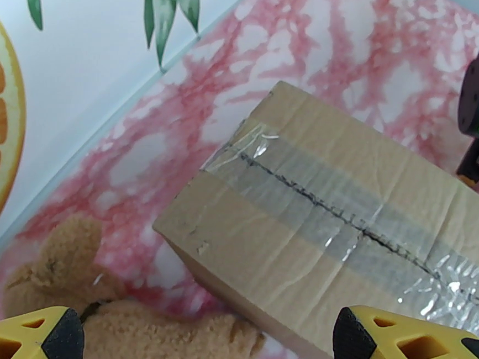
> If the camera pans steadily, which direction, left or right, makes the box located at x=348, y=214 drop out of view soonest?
Left
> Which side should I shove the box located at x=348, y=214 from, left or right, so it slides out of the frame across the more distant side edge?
Right
